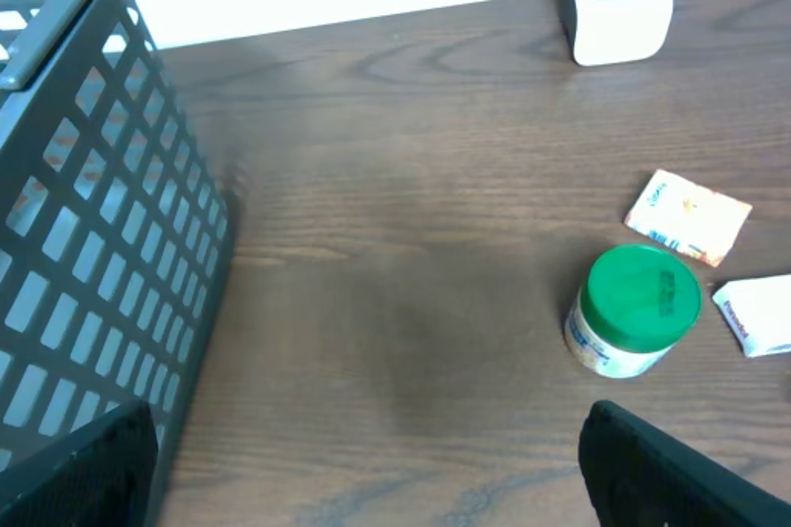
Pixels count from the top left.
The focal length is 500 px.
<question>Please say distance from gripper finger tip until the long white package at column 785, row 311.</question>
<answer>I estimate 38.7 cm.</answer>
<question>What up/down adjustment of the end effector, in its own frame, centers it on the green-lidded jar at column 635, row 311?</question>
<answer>The TCP, moving up or down in the end effector's frame to center on the green-lidded jar at column 635, row 311, needs to go 9.5 cm down.</answer>
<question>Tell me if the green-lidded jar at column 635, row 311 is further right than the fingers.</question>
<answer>Yes.</answer>
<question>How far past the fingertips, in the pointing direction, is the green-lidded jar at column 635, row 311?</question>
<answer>About 18.7 cm along the axis.</answer>
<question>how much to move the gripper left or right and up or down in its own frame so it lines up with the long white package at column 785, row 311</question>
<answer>Move 29.4 cm to the right and 11.8 cm down.</answer>
